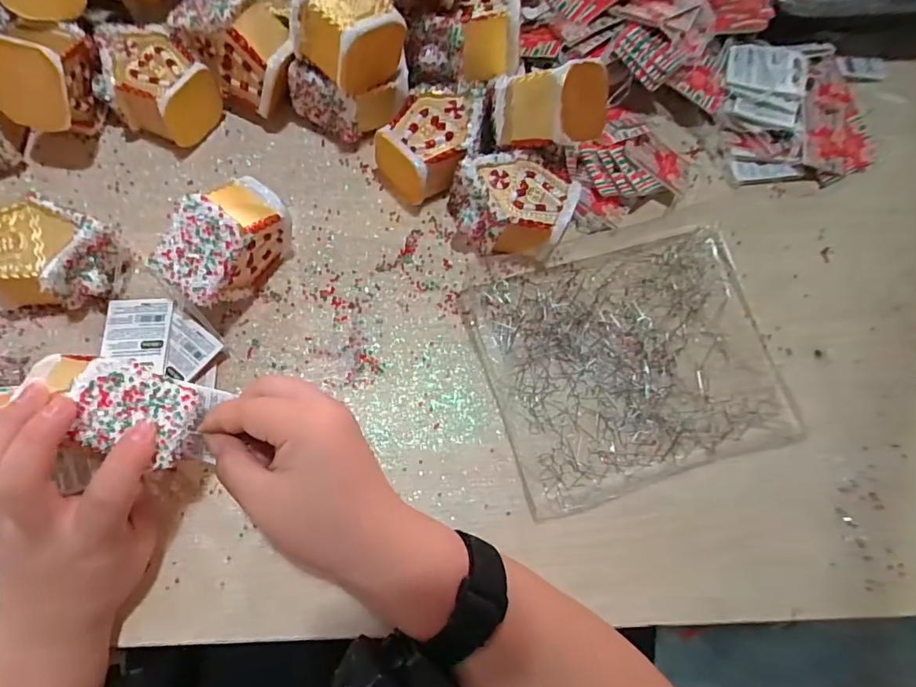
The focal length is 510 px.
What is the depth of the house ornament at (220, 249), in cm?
33.3
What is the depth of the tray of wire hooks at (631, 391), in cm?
36.2
